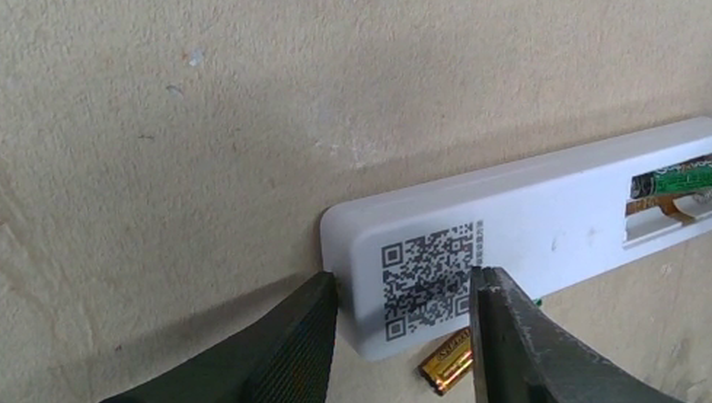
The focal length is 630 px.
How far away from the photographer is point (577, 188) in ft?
0.53

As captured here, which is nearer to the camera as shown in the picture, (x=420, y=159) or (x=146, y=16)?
(x=146, y=16)

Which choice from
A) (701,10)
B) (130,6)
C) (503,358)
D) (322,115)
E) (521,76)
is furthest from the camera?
(701,10)

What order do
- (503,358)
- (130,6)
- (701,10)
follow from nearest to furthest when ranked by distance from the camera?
(503,358) < (130,6) < (701,10)

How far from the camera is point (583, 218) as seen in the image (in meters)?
0.17

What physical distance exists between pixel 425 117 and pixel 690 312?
0.16 m

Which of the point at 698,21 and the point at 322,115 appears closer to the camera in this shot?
the point at 322,115

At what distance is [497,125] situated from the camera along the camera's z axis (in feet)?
0.56

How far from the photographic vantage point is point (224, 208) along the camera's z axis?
14.7 cm

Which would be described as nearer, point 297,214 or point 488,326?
point 488,326

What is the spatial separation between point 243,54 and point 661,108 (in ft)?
0.47

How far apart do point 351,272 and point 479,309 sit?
0.098 feet

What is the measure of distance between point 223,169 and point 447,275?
58 mm

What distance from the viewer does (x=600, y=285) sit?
21.4 centimetres

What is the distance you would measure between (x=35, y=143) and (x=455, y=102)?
0.312 ft

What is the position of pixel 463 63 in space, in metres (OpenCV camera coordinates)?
(0.029, -0.036, 0.161)

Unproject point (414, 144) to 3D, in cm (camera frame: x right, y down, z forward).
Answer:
(1.6, -1.5, 16.3)

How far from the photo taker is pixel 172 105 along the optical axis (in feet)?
0.44

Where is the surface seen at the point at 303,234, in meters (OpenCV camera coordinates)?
(-0.012, 0.008, 0.157)

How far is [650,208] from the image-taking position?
184 millimetres

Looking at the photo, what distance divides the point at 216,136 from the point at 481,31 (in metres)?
0.07

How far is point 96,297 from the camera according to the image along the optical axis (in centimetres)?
14.1

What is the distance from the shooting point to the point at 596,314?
0.715 feet
